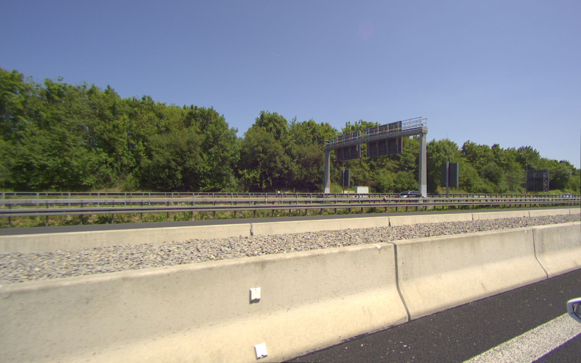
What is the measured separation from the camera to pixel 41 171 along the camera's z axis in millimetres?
30656

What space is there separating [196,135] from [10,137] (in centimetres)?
1869

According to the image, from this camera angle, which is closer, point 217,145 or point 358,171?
point 217,145

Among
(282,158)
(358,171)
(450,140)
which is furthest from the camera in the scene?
(450,140)

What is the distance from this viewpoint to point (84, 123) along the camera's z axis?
118 feet

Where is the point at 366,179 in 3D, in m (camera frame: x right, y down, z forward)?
(13.42, -0.78, 54.34)

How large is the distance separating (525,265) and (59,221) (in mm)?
17960

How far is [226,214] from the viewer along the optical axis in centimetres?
1993

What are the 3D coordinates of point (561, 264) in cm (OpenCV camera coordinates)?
(495, 142, 548)

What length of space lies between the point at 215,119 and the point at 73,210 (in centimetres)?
2702

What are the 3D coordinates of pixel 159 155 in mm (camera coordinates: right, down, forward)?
(-15710, -3211, 35088)

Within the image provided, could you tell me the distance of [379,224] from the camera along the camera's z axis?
6.48 meters

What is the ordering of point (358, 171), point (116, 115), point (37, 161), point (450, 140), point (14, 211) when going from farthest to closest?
point (450, 140), point (358, 171), point (116, 115), point (37, 161), point (14, 211)

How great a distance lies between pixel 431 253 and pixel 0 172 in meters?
38.8

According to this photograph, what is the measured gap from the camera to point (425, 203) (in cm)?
2960

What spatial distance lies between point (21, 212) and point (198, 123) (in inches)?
1242

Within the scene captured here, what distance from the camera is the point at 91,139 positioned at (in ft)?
126

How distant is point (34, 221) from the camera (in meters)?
14.8

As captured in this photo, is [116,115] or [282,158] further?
[282,158]

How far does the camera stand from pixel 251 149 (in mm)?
43230

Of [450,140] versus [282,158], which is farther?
[450,140]

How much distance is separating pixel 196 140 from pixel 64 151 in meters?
13.4

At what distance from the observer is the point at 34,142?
29140 mm
